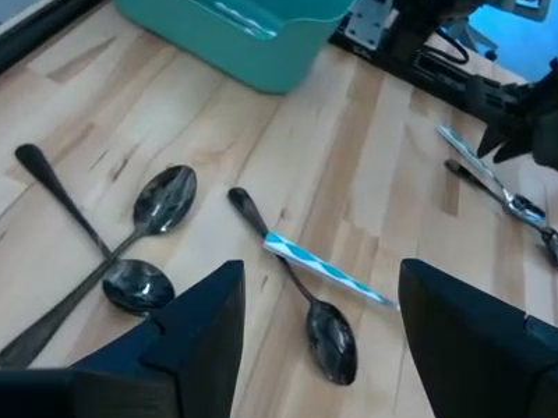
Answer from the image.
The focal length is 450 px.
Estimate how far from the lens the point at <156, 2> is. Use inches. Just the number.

19.0

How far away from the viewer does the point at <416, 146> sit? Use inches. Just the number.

22.5

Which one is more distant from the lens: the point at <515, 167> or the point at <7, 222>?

point at <515, 167>

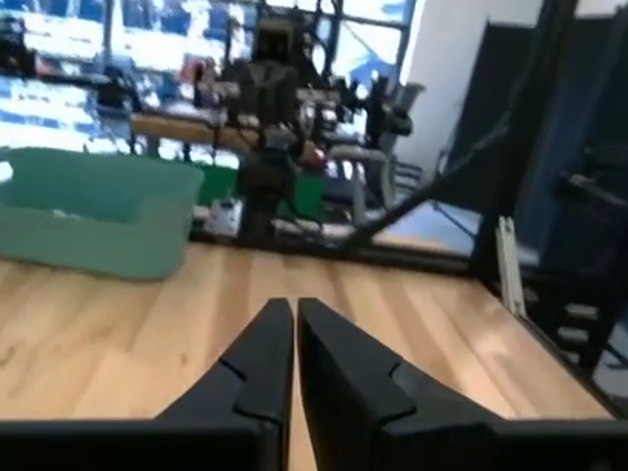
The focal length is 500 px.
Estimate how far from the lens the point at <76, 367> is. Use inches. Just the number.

16.4

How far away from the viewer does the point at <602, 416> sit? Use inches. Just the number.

20.7

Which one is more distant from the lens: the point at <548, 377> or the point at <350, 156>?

point at <350, 156>

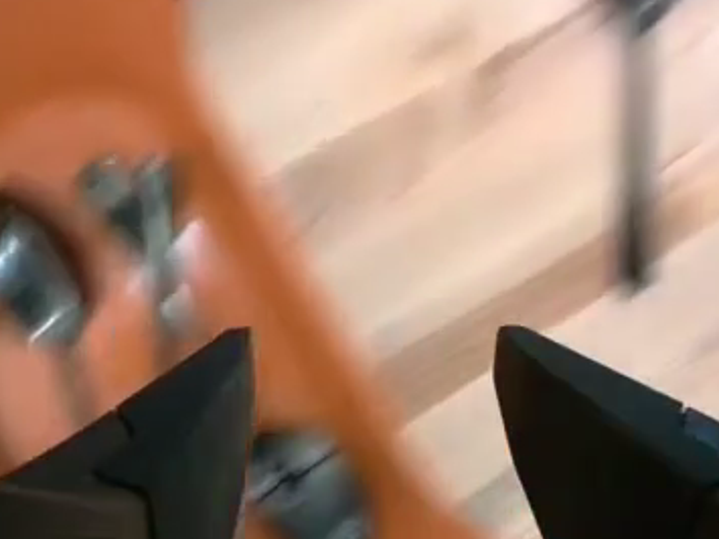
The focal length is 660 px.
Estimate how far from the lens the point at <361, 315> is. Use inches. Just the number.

12.1

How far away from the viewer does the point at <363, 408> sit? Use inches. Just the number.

10.0

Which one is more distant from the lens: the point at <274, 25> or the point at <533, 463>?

point at <274, 25>

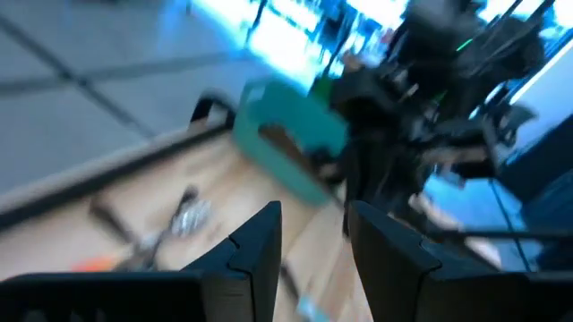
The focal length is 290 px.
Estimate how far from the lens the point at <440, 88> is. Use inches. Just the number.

11.6

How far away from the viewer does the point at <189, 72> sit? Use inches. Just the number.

99.7

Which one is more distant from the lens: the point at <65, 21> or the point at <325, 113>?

point at <65, 21>

